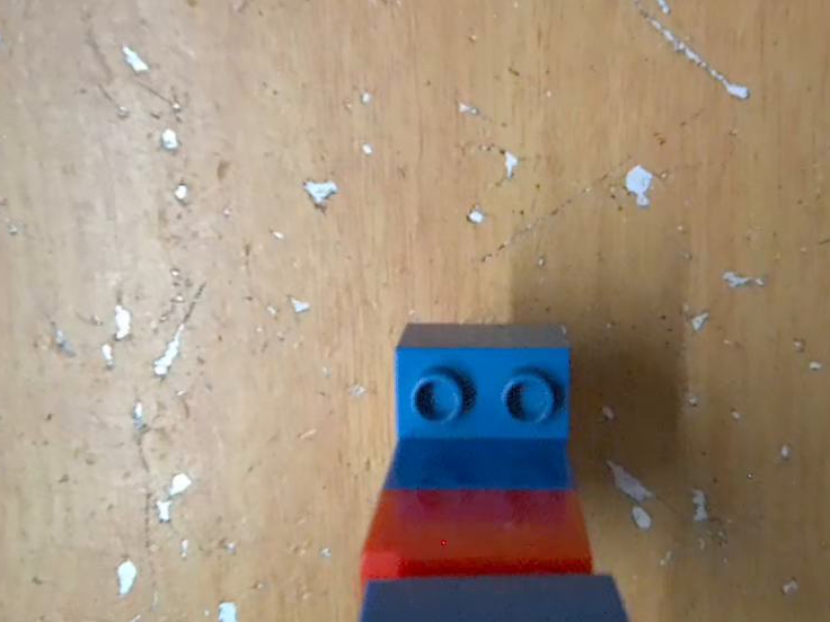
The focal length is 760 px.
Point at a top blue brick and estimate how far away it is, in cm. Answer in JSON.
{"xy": [484, 379], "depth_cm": 13.2}
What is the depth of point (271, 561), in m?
0.205
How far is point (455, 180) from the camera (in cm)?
18.6
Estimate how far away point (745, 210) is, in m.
0.186
